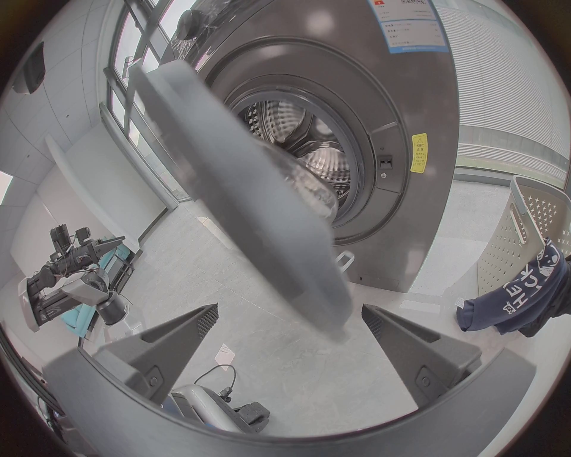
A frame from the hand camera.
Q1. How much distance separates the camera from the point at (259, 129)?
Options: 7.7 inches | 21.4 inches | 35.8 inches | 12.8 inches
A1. 21.4 inches

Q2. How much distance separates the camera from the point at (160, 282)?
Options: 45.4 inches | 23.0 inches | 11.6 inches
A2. 45.4 inches

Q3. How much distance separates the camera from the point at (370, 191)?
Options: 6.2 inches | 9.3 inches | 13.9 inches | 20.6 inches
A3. 9.3 inches

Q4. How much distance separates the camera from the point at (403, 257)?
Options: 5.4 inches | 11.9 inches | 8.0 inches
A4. 11.9 inches

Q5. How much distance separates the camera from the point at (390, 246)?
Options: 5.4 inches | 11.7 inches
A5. 11.7 inches

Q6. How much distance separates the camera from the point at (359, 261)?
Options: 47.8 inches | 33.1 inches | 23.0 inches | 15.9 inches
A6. 15.9 inches

